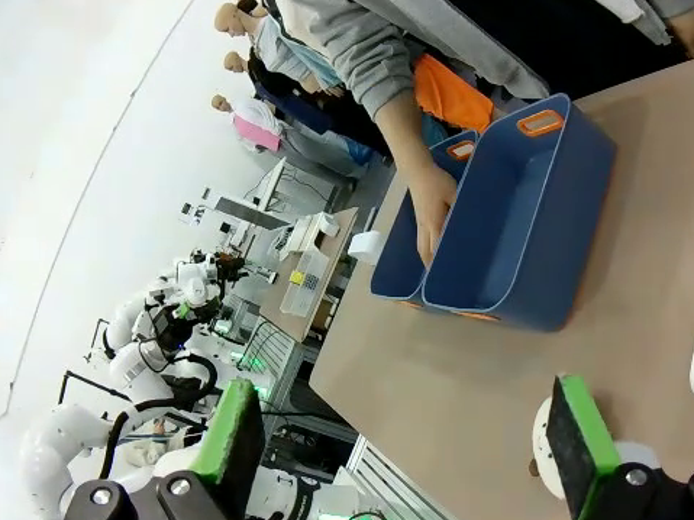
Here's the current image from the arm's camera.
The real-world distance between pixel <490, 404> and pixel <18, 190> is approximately 5.59 metres.
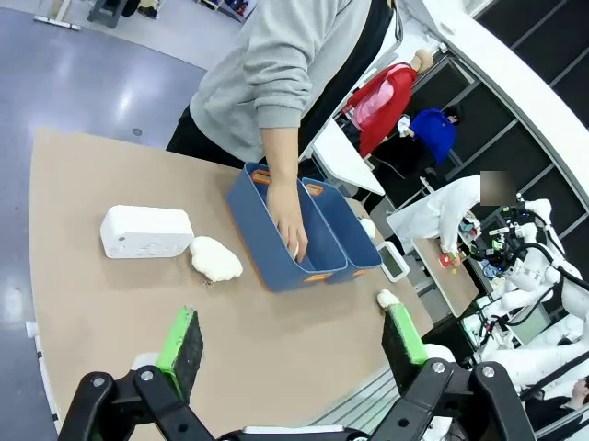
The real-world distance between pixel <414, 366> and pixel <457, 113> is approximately 3.72 metres.
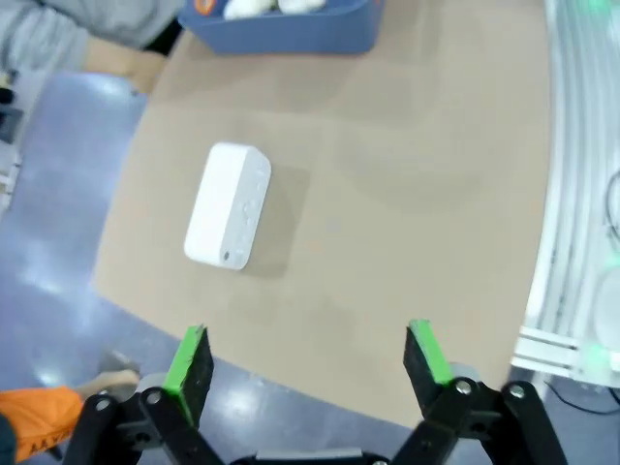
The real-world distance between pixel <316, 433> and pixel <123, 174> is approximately 1.06 metres.
